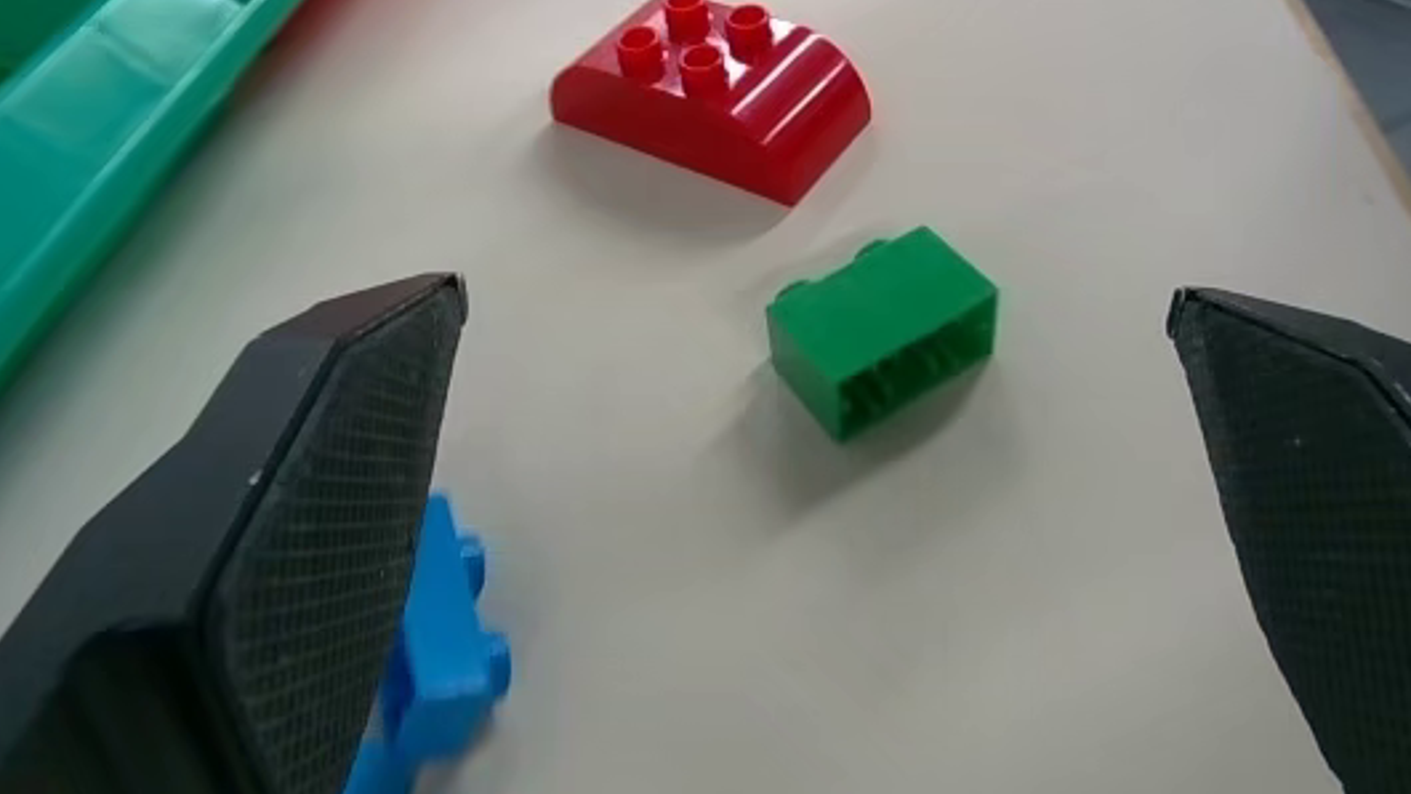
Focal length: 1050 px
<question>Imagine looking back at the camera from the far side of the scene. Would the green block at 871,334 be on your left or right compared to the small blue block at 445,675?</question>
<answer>Left</answer>
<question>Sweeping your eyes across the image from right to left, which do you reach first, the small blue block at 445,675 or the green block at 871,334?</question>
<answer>The green block</answer>
